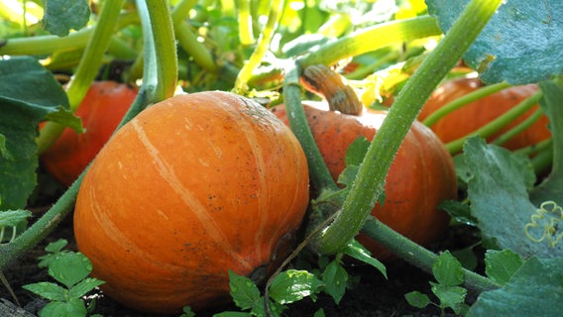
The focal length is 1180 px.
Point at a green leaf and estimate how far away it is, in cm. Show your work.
Location: (503, 198)
Edges: (476, 138), (528, 257)
Apparent span = √((528 - 476)² + (257 - 138)²) = 130 px
Actual span ≈ 10.7 cm
Distance from the camera = focal length × actual span / apparent span = 1180 × 10.7 / 130 = 97.1 cm
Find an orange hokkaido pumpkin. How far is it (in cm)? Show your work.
Location: (191, 200)
Edges: (94, 271), (288, 129)
Apparent span = √((288 - 94)² + (271 - 129)²) = 240 px
Actual span ≈ 17.5 cm
Distance from the camera = focal length × actual span / apparent span = 1180 × 17.5 / 240 = 86.0 cm
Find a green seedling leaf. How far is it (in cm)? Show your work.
Location: (293, 286)
Edges: (270, 291), (320, 280)
Apparent span = √((320 - 270)² + (291 - 280)²) = 51 px
Actual span ≈ 3.6 cm
Distance from the camera = focal length × actual span / apparent span = 1180 × 3.6 / 51 = 83.3 cm
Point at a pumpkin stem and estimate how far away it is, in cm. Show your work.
Location: (331, 89)
Edges: (304, 68), (361, 112)
Apparent span = √((361 - 304)² + (112 - 68)²) = 72 px
Actual span ≈ 6.3 cm
Distance from the camera = focal length × actual span / apparent span = 1180 × 6.3 / 72 = 103.2 cm
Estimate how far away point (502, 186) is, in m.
0.99
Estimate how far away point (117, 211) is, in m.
0.86
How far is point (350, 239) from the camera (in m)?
0.84
